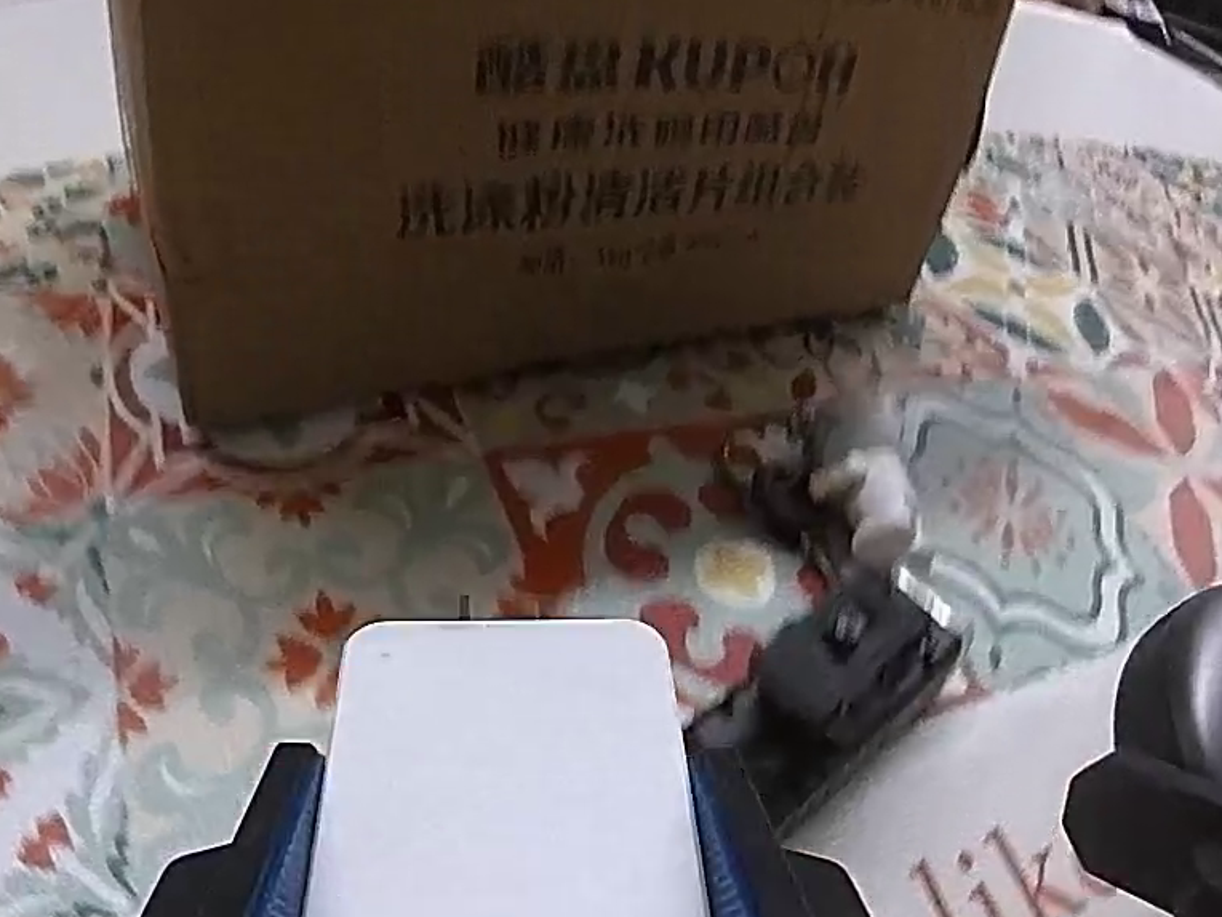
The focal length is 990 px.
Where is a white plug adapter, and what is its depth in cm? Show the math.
Position in the image: (501, 855)
Endpoints: (315, 832), (694, 832)
Size in pixels = 694 - 315 = 379 px
Real size ≈ 4.2 cm
Distance = focal length × real size / size in pixels = 990 × 4.2 / 379 = 11.0 cm
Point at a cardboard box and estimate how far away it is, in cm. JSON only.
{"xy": [493, 68], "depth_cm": 18.6}
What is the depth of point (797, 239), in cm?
25.6
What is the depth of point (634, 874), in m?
0.100
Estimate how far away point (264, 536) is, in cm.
21.7
